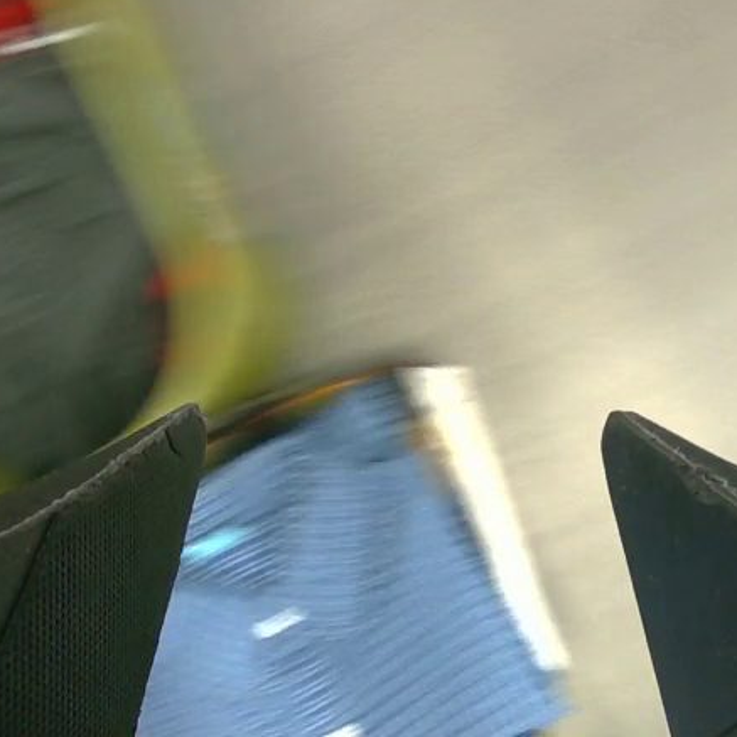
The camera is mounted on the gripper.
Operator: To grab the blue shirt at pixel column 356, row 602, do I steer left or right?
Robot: left
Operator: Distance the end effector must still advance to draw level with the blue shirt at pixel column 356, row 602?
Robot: about 4.1 cm
